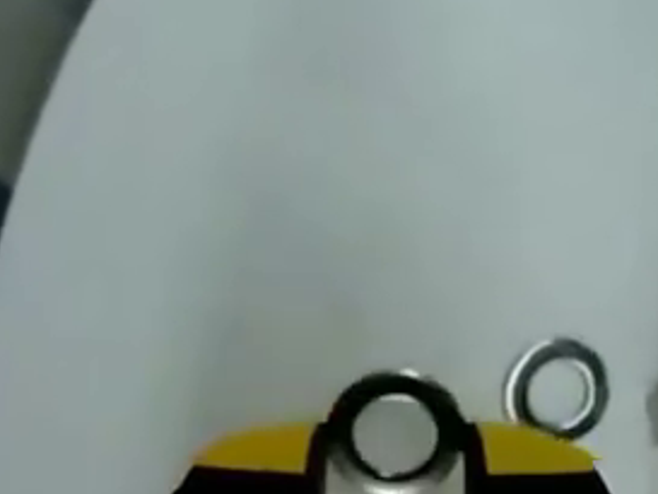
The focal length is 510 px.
The z-distance from the camera to pixel (100, 249) is 173 mm.
Out of pixel (107, 157) and pixel (656, 490), the one further from the camera is pixel (107, 157).
Pixel (51, 328) lies at roughly 168 mm from the camera.
The distance from the camera to pixel (483, 177) is 166 mm.
The depth of pixel (502, 201) is 164 mm.
